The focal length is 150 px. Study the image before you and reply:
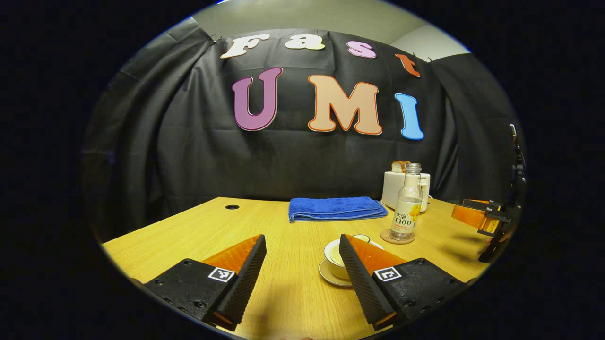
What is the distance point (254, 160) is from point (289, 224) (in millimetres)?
355

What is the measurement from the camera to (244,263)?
0.277ft

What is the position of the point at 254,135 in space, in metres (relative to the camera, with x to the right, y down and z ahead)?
(-0.202, -0.192, 0.604)

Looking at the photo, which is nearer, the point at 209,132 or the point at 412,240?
the point at 412,240

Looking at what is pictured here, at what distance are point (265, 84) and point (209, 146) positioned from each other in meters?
0.402

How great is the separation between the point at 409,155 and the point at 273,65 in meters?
0.840

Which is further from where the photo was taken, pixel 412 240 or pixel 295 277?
pixel 412 240

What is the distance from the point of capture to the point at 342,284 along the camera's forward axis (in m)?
0.146

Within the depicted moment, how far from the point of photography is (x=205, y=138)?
22.30 inches

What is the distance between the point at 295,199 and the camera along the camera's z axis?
1.901 feet

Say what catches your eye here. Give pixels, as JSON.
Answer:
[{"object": "water bottle", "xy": [408, 208]}]

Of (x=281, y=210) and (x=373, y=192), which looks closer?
(x=281, y=210)

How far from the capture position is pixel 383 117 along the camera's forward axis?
1.902 ft

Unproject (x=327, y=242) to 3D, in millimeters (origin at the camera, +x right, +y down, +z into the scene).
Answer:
(56, 171, 300)

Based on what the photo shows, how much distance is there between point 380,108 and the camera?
1.882ft

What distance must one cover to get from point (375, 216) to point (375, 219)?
2.2 cm

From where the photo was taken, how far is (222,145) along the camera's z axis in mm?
591

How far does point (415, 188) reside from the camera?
0.246 m
